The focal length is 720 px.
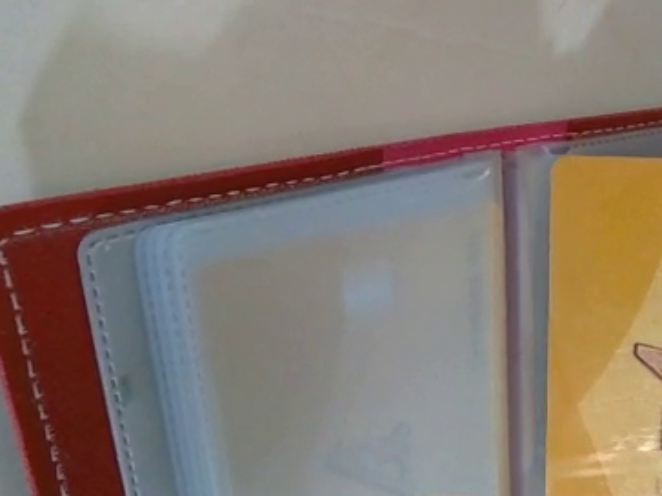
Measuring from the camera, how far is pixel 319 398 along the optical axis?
10.8cm

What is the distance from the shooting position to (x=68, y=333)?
0.093 metres

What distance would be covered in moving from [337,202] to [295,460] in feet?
0.128

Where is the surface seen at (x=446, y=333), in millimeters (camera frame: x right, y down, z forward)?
(19, 14, 117)

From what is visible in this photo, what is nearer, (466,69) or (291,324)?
(291,324)

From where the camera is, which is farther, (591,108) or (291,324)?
(591,108)

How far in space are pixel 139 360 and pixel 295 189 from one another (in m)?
0.032

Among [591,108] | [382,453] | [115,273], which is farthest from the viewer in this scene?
[591,108]

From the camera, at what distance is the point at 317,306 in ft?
0.343

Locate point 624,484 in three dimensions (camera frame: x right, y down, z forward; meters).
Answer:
(0.059, 0.047, 0.135)

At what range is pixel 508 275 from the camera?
0.416 feet

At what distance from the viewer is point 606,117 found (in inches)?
5.55

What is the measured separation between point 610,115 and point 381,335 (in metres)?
0.071

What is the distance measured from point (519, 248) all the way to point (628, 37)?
0.053m

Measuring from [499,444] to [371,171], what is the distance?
5.6 cm

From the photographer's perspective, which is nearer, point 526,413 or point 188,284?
point 188,284

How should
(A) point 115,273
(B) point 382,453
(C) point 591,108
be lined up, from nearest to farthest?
(A) point 115,273
(B) point 382,453
(C) point 591,108

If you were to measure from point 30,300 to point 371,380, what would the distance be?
0.161ft

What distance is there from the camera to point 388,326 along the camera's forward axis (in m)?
0.111

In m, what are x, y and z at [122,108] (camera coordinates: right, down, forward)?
(-0.027, -0.018, 0.098)

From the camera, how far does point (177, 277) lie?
3.77 inches

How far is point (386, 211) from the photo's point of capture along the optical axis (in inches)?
4.21

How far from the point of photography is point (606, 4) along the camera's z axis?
13.7 cm
